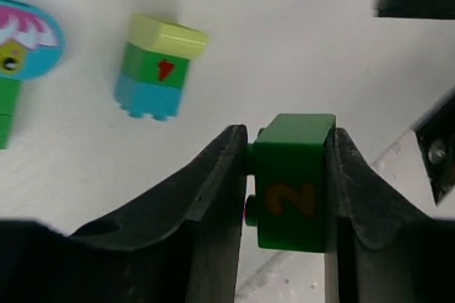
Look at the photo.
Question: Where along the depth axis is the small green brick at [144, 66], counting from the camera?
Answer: Depth: 28.5 centimetres.

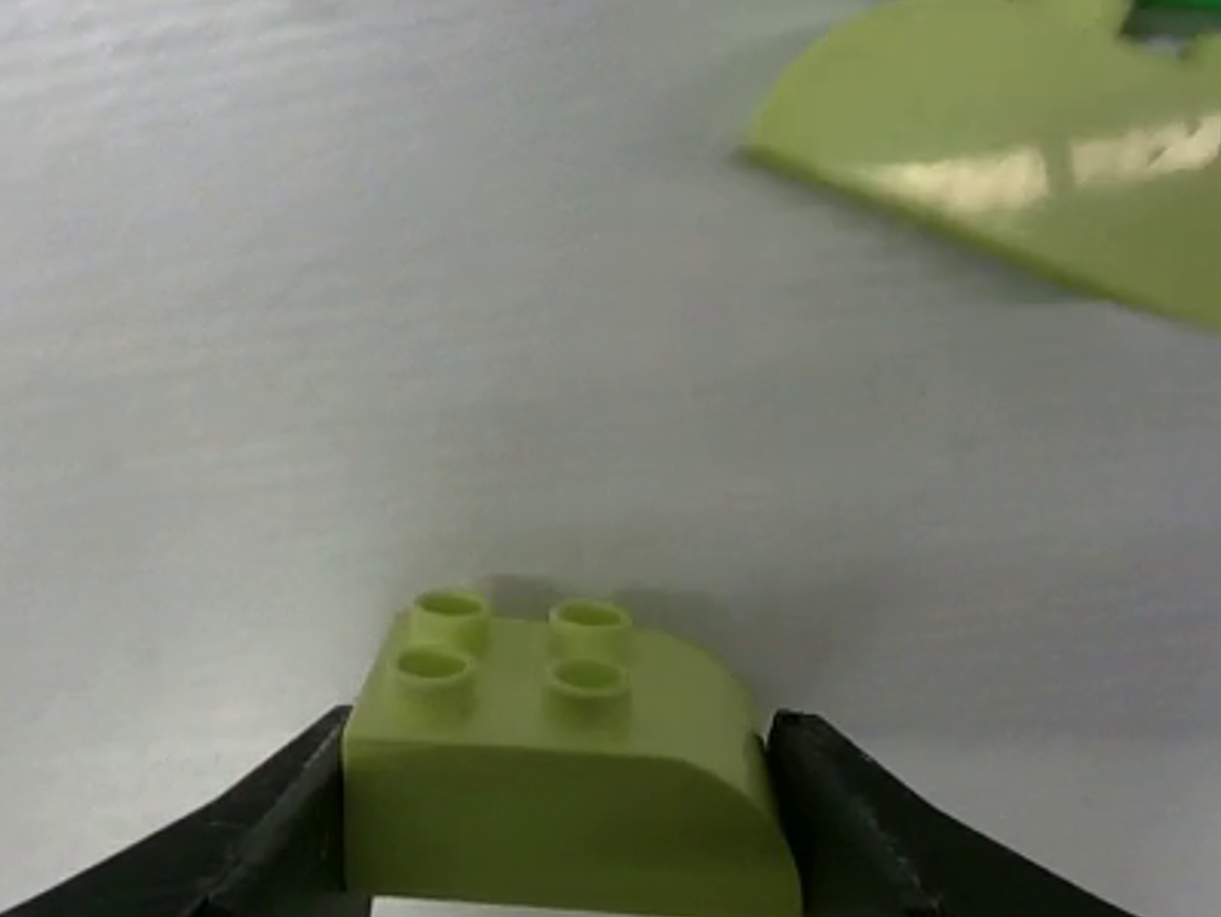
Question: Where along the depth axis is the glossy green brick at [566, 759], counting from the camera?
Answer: Depth: 11.9 centimetres.

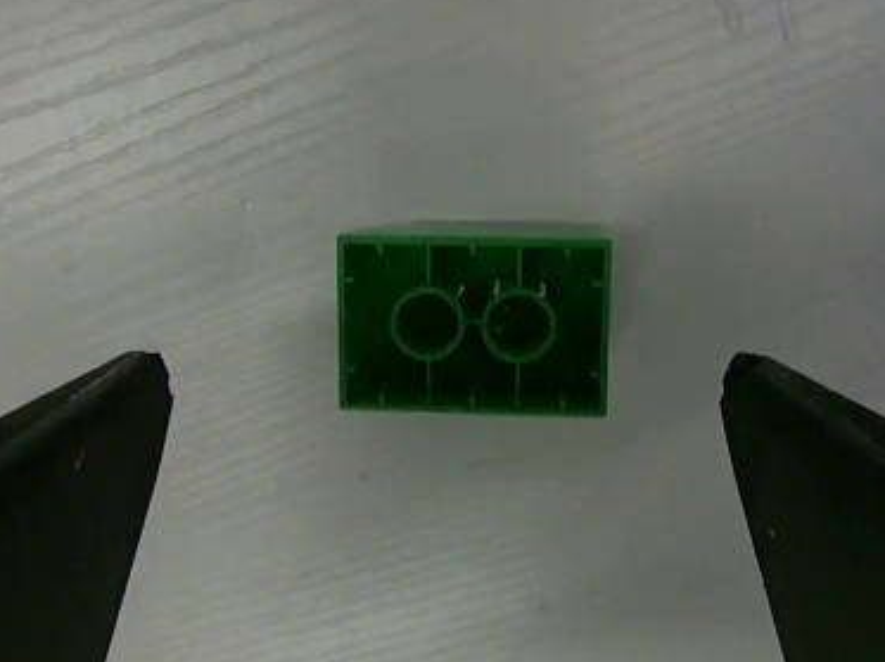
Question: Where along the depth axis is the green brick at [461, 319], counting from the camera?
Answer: Depth: 16.2 centimetres.

